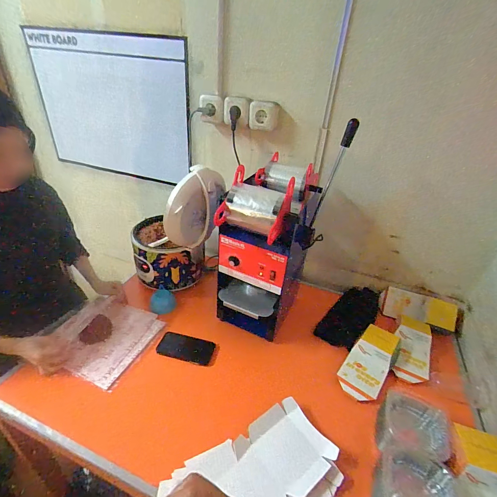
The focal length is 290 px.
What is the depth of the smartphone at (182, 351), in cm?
85.4
